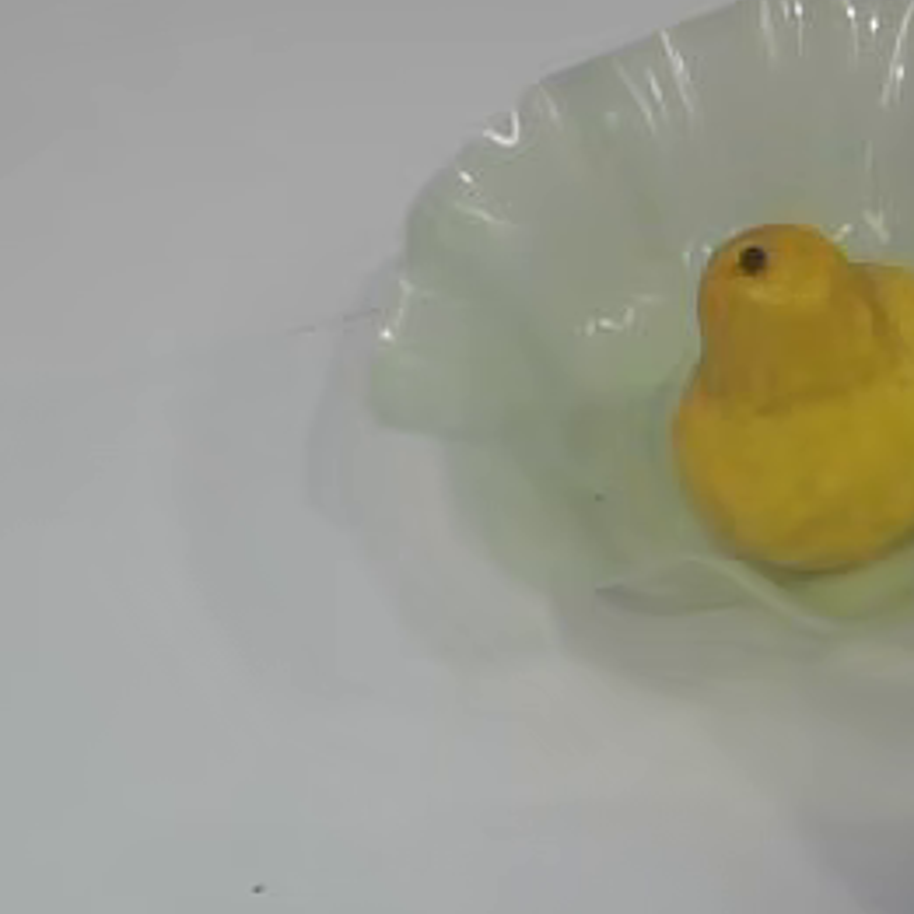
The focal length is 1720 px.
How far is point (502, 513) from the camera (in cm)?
40.7
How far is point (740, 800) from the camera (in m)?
0.393
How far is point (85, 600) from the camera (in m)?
0.465
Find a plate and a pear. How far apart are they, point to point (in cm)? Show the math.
Plate: at (513, 187), depth ≈ 46.4 cm
Pear: at (831, 404), depth ≈ 38.1 cm
Gap across the image ≈ 10.0 cm
Depth gap = 46.4 − 38.1 = 8.3 cm
Total distance = √(gap across the image² + depth gap²) = √(10.0² + 8.3²) = 13.0 cm
